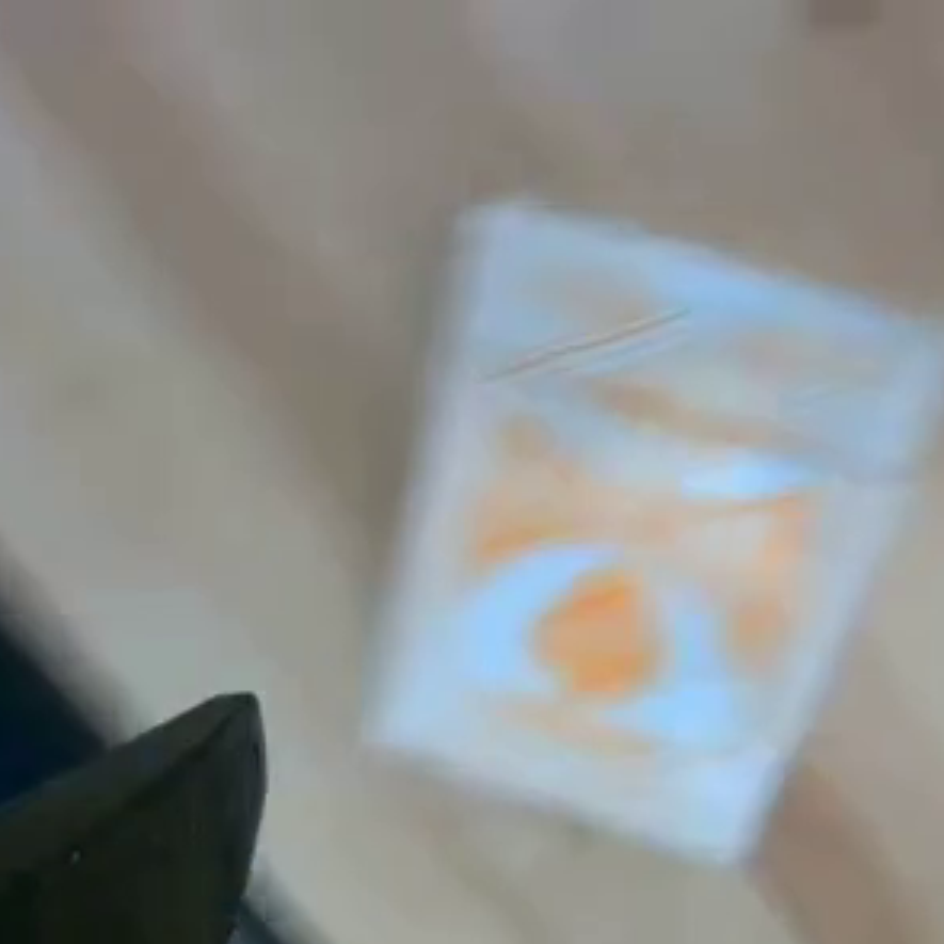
**Find the true width of the orange-and-white card.**
0.069 metres.

**Quick one: depth of the orange-and-white card?**
0.151 metres.

